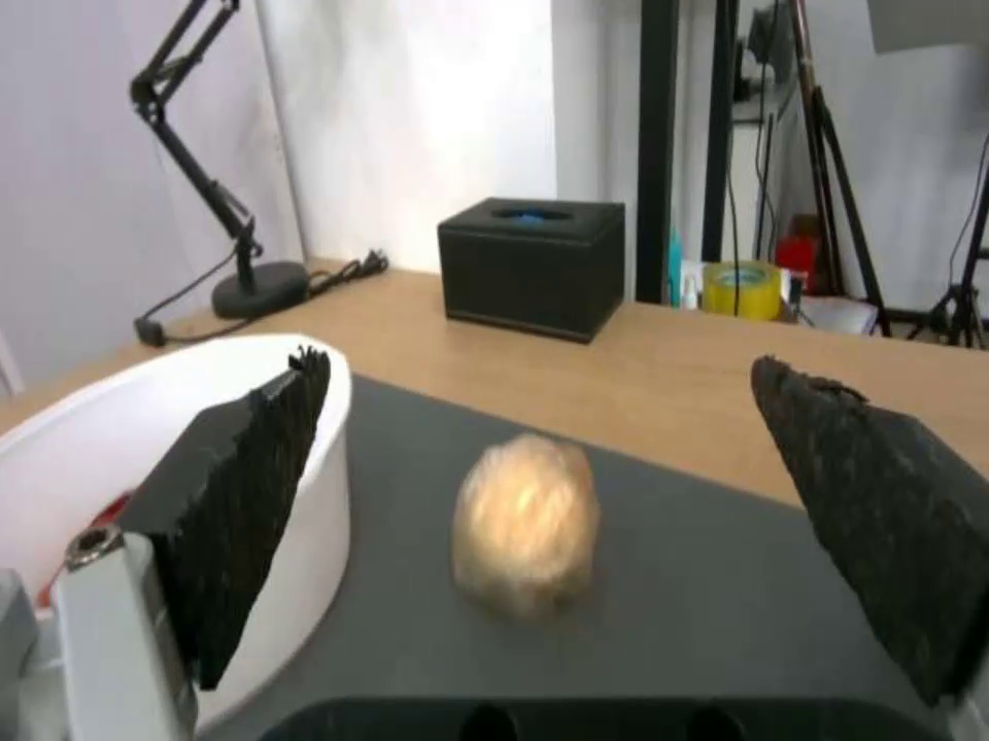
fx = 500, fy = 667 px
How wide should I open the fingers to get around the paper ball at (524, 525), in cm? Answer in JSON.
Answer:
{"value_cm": 8.6}
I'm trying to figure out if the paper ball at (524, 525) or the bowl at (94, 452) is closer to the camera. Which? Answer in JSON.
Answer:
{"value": "paper ball"}
